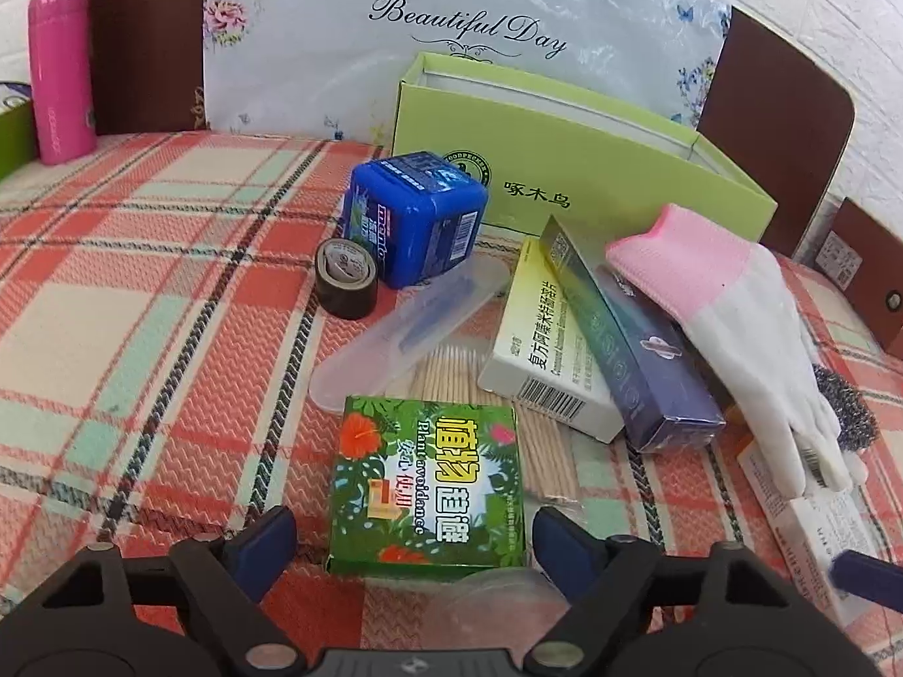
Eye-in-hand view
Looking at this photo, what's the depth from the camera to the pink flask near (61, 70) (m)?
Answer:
The depth is 0.281 metres.
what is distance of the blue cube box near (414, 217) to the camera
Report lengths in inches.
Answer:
Maybe 8.6 inches.
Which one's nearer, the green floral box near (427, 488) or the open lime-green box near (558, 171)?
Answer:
Pretty sure it's the green floral box.
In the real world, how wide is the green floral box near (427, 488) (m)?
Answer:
0.061 metres or so.
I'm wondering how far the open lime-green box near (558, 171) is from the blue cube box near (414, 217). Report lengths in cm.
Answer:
My estimate is 12.2 centimetres.
